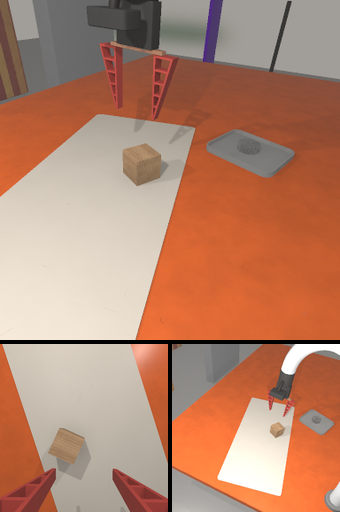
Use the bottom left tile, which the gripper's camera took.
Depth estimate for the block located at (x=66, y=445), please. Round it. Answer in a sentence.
I'd say 20 cm.
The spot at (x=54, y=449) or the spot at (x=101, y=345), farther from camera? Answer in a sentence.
I'd go with the spot at (x=101, y=345).
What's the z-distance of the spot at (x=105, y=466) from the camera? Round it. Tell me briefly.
Looks like 25 cm.
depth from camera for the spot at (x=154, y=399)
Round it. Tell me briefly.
Close to 26 cm.
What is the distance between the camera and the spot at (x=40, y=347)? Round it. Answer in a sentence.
The spot at (x=40, y=347) sits about 25 cm away.
